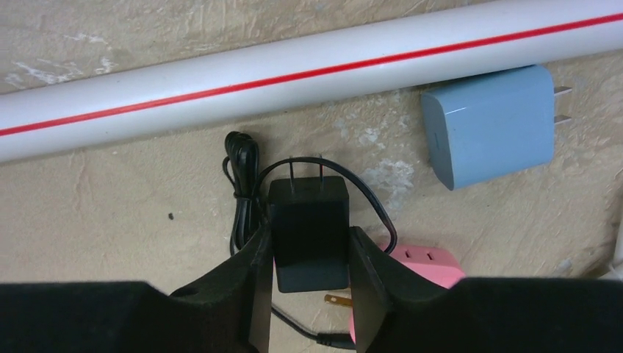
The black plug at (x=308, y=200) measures 3 cm across.
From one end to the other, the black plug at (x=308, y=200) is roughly 5 cm.
